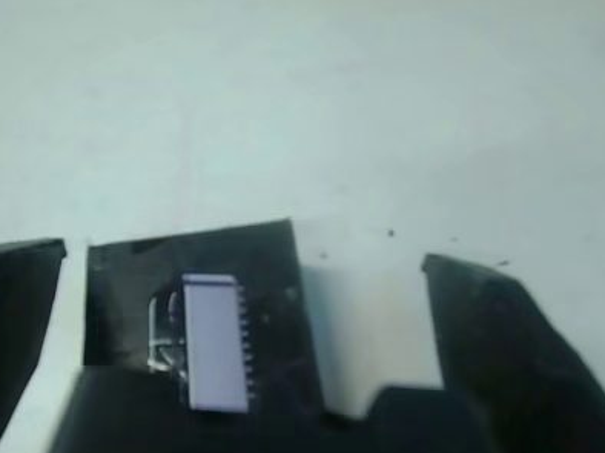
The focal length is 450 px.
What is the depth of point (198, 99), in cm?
16.4
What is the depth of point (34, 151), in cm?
16.5
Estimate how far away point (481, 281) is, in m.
0.090
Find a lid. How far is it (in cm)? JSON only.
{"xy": [247, 283], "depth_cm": 11.0}
